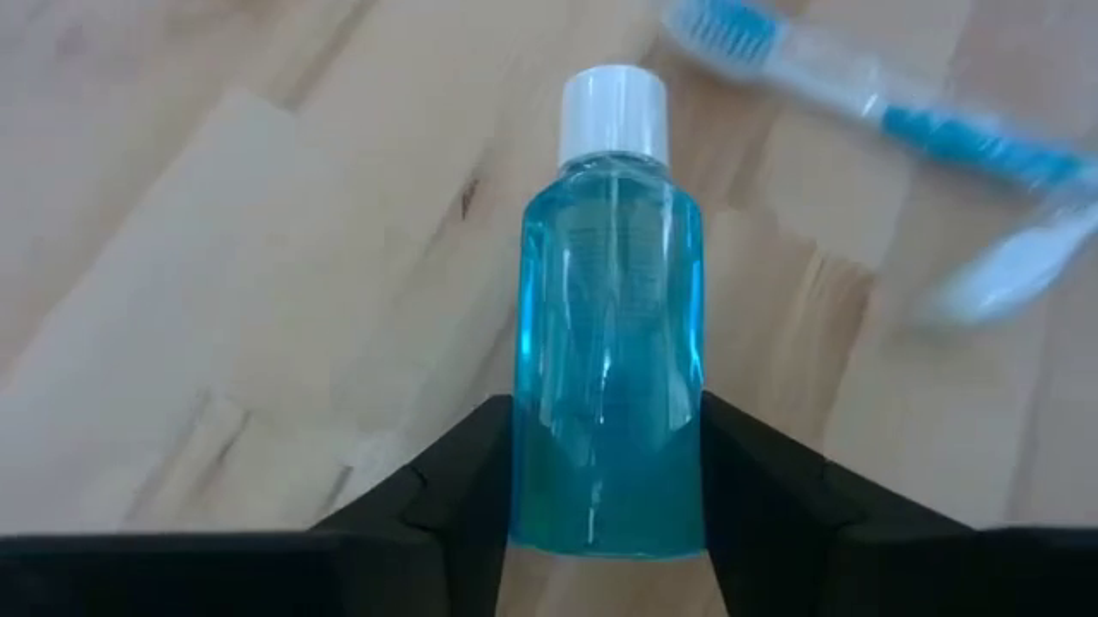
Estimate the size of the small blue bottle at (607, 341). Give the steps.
Physical span ≈ 8.7 cm
Edge pixels: (607, 65), (607, 556)
Span in the image = 556 − 65 = 491 px
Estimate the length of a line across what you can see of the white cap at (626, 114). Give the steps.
Physical span ≈ 2.0 cm
Edge pixels: (561, 116), (665, 114)
Span in the image = √((665 − 561)² + (116 − 114)²) = 104 px
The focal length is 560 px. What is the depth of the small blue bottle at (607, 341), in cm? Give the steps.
Distance = focal length × physical span / span in the image = 560 × 8.7 / 491 = 9.9 cm
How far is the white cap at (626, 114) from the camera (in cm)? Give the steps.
Distance = focal length × physical span / span in the image = 560 × 2.0 / 104 = 10.8 cm
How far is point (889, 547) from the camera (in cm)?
5.1
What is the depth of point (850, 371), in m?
0.13
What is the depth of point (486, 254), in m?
0.14
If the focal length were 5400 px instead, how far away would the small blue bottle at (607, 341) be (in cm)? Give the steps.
Distance = focal length × physical span / span in the image = 5400 × 8.7 / 491 = 95.7 cm
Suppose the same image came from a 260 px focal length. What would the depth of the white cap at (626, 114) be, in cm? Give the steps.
Distance = focal length × physical span / span in the image = 260 × 2.0 / 104 = 5.0 cm
